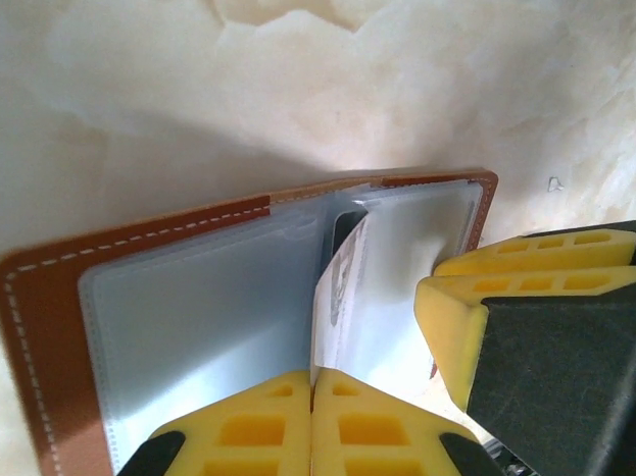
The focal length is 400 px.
Euclidean distance the pale card at column 338, row 276 to pixel column 369, row 60	6.0 cm
line length pixel column 225, row 373 to pixel column 394, row 219	7.1 cm
pixel column 233, row 271-pixel column 394, row 219 closer to camera	Pixel column 233, row 271
